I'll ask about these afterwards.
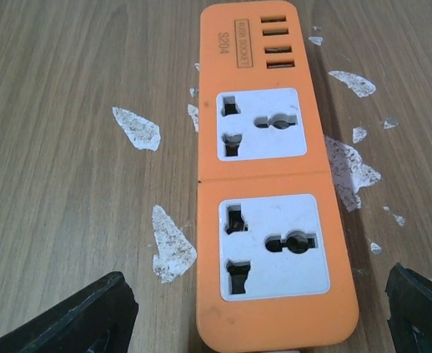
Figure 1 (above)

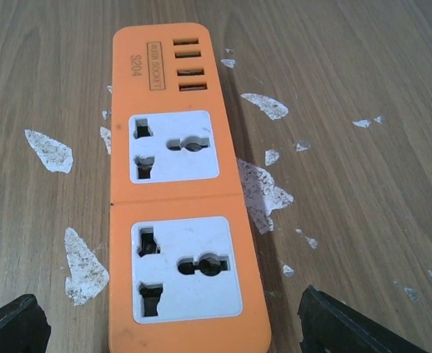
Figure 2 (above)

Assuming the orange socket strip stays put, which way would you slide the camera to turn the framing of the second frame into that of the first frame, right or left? left
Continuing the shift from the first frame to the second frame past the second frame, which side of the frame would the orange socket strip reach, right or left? left
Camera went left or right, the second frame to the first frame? left
